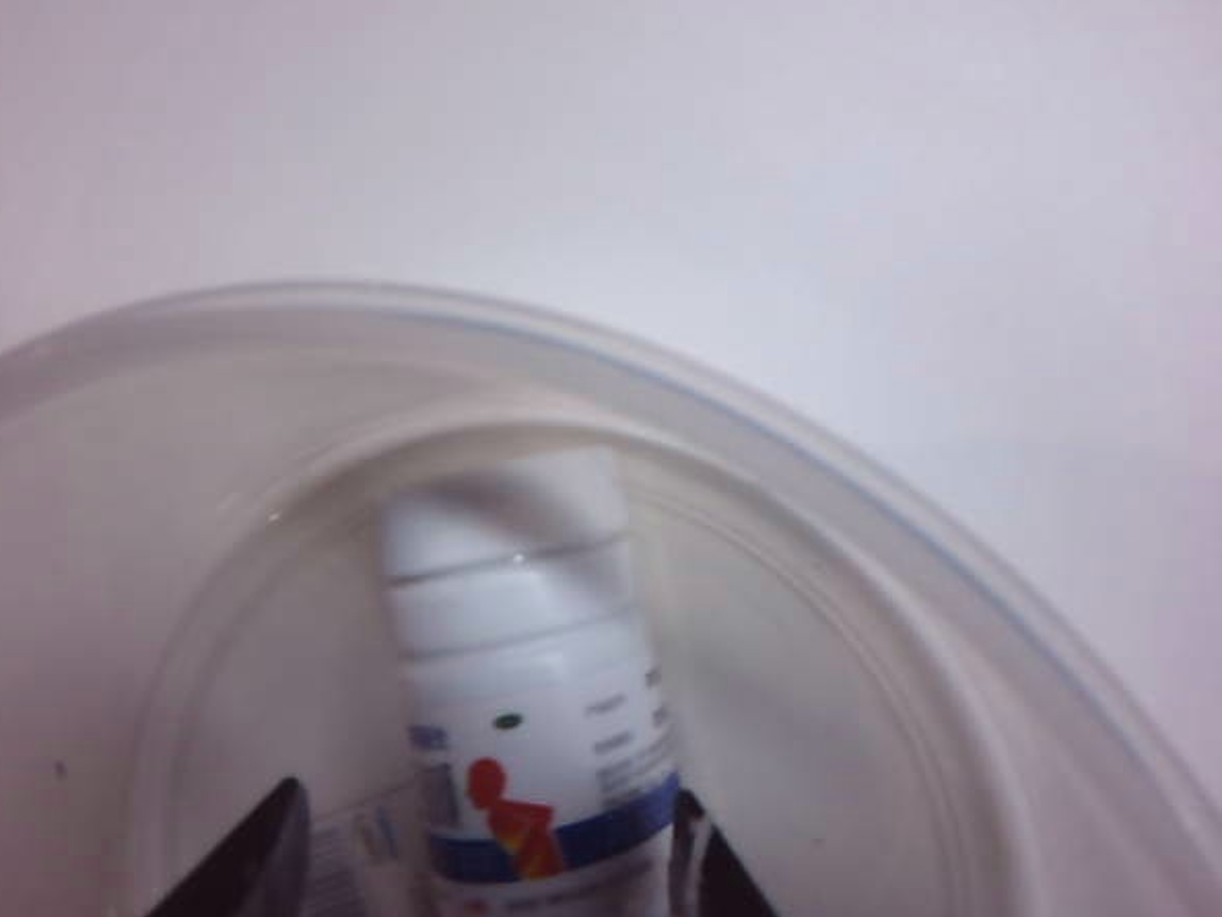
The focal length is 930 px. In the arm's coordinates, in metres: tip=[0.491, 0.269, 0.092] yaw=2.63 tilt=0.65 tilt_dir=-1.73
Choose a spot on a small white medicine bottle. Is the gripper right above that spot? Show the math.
Small white medicine bottle: at (518, 695)
Spot straight below the gripper: (504, 772)
Offset right in the picture ≈ 0.001 m
Offset up in the picture ≈ 0.008 m
Picture right, in the arm's axes = (cos(yaw), sin(yaw)) = (cos(2.63), sin(2.63)) = (-0.872, 0.490)
Picture up, in the arm's axes = (-sin(yaw), cos(yaw)) = (-0.490, -0.872)
Move = offset right × picture right + offset up × picture up = 0.001 × (-0.872, 0.490) + 0.008 × (-0.490, -0.872) = (-0.005, -0.006) m
Target = tip + move = (0.491, 0.269) + (-0.005, -0.006) = (0.486, 0.263) m
Distance to move = √((-0.005)² + (-0.006)²) = 0.008 m
Lined up (within 0.02 m)? 0.008 < 0.02, so yes
